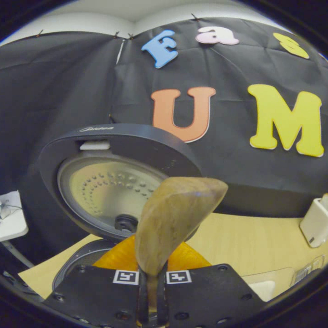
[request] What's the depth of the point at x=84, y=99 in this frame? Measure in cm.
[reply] It's about 71.0 cm away.
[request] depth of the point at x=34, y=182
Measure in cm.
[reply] Approximately 56.4 cm.
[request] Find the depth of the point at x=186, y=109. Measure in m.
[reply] 0.690 m or so.
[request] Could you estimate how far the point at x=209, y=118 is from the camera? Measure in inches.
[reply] It's roughly 25.3 in from the lens.
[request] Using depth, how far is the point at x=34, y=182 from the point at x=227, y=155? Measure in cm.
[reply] Roughly 96.7 cm.
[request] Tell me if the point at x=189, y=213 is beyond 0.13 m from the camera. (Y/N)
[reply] N
